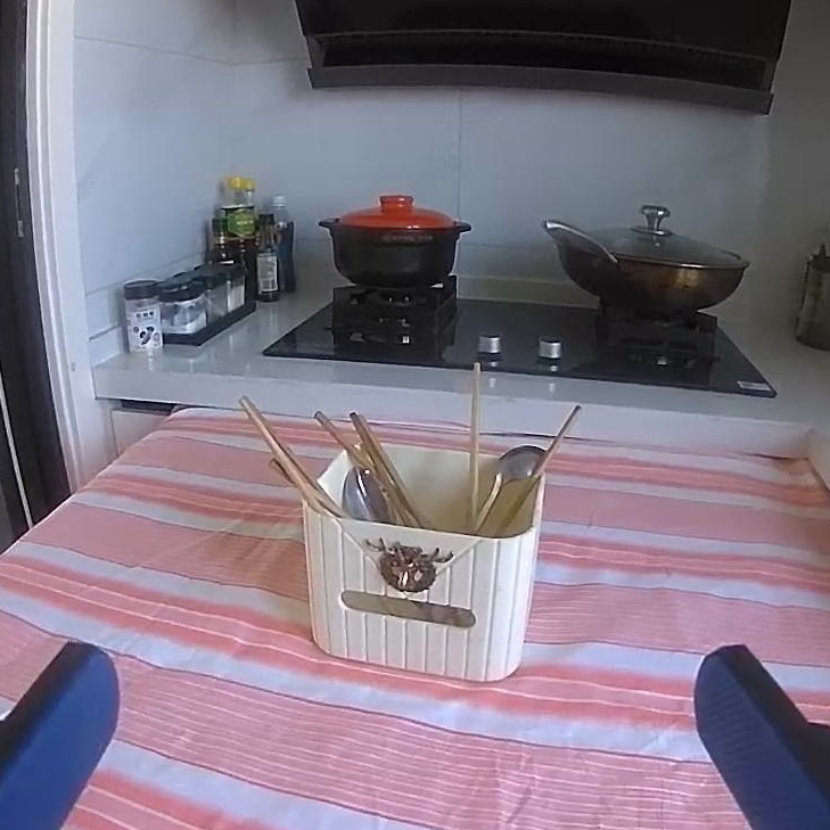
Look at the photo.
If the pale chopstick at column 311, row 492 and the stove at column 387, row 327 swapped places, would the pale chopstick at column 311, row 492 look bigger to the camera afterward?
no
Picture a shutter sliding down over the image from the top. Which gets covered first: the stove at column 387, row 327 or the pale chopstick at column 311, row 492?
the stove
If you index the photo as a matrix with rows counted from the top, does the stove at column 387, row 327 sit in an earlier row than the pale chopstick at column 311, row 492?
yes
